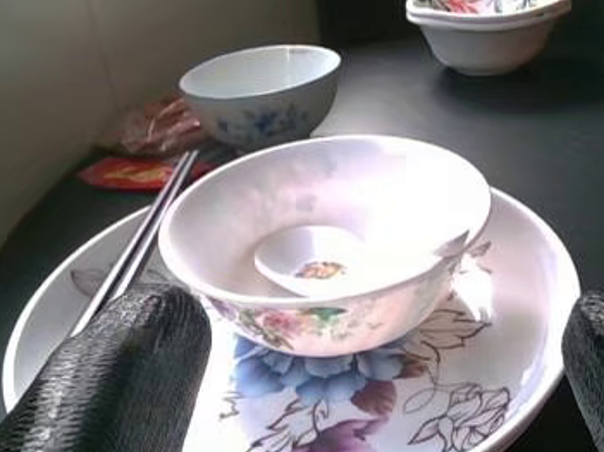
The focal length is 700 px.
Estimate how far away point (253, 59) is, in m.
0.512
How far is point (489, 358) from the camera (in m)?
0.266
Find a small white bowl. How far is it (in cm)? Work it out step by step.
Location: (484, 26)
Edges: (424, 32), (554, 21)
Apparent size = sqrt((554 - 424)**2 + (32 - 21)**2) = 130 px
True size ~ 10.0 cm
Depth = focal length * true size / apparent size = 700 * 10.0 / 130 = 53.8 cm
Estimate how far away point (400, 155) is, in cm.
32.3
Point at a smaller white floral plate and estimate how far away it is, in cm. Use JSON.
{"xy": [305, 447], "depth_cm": 24.1}
